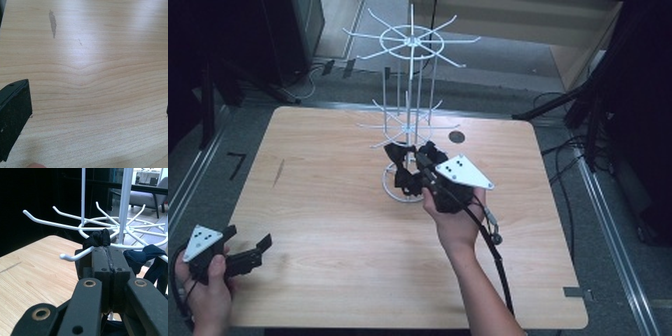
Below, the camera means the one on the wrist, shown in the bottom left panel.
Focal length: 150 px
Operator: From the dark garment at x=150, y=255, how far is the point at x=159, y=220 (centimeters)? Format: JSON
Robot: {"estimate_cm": 302.6}
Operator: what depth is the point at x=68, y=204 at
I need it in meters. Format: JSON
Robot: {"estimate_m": 1.442}
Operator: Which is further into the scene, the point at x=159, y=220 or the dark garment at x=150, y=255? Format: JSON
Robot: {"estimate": "point at x=159, y=220"}
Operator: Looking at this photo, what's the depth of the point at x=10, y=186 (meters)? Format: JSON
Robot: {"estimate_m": 1.071}
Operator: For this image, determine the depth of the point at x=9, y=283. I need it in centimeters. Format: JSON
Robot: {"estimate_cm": 39.2}
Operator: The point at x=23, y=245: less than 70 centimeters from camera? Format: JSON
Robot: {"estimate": false}
